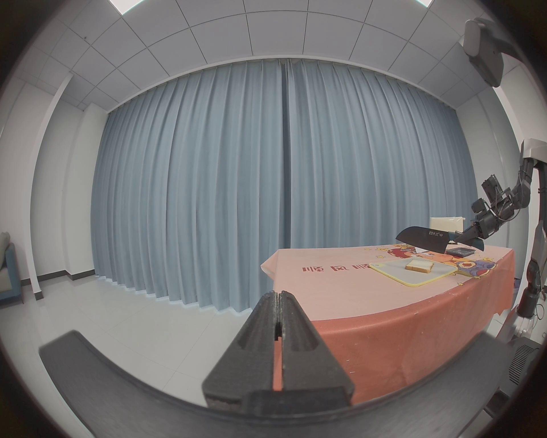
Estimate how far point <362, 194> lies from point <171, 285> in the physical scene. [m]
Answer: 2.07 m
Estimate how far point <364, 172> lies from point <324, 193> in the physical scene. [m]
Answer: 0.44 m
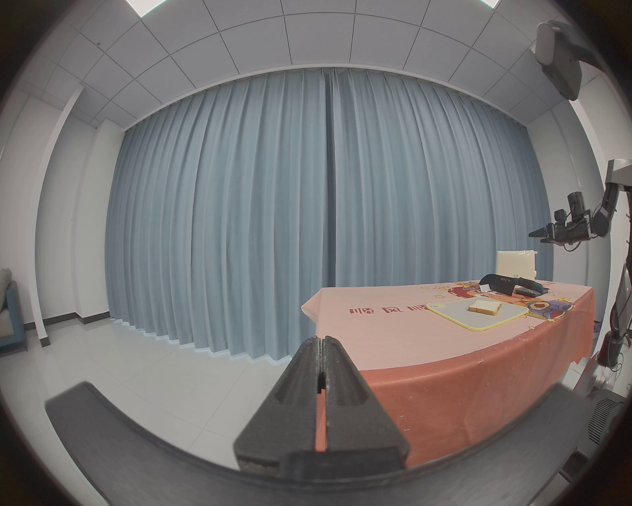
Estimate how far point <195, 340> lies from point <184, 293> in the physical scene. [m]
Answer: 0.45 m
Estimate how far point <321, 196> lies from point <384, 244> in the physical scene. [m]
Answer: 0.59 m
